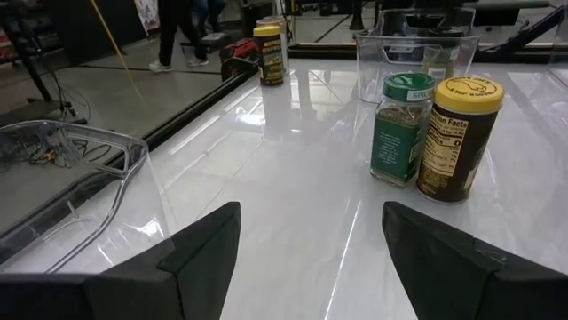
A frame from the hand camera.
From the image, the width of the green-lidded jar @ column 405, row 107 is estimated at 4.5 centimetres.
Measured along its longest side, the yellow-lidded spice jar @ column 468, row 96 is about 11.5 centimetres.
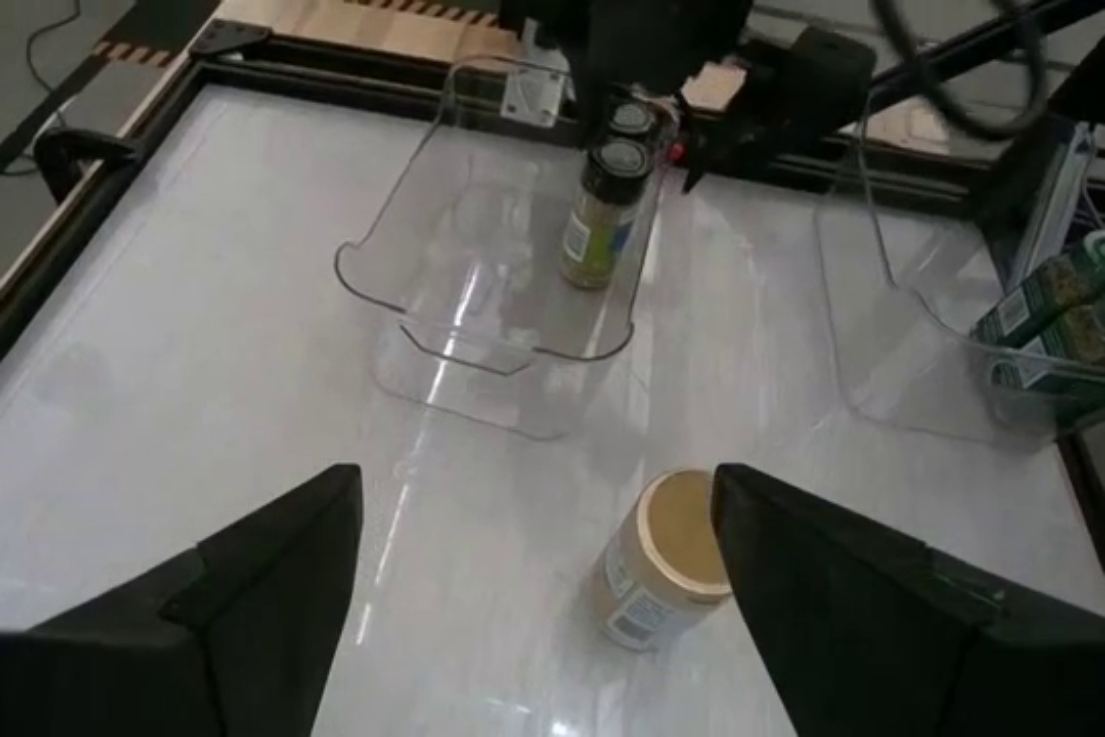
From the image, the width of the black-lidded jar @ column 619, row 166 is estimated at 4.1 centimetres.
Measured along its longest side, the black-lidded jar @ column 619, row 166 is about 11.2 centimetres.
